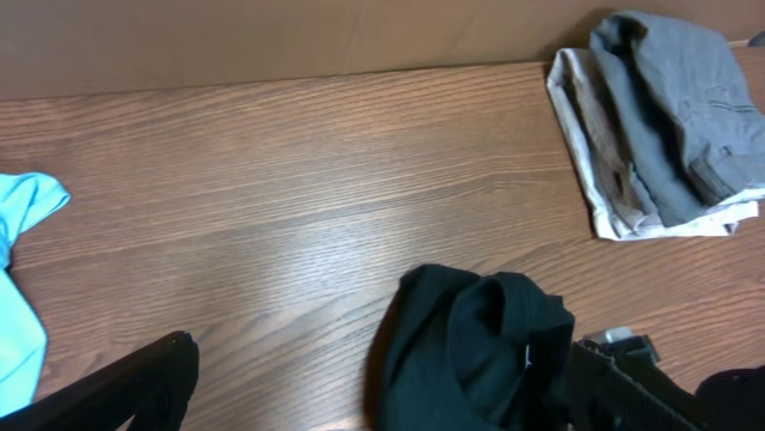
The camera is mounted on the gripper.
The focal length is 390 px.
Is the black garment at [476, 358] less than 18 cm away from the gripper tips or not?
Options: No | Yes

No

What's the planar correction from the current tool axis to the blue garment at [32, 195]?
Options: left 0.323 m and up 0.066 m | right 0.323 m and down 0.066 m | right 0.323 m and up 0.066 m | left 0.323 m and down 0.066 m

left 0.323 m and down 0.066 m

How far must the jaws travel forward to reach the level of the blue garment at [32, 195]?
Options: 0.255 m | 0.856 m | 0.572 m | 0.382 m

0.255 m

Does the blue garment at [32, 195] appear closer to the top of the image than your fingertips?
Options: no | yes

yes

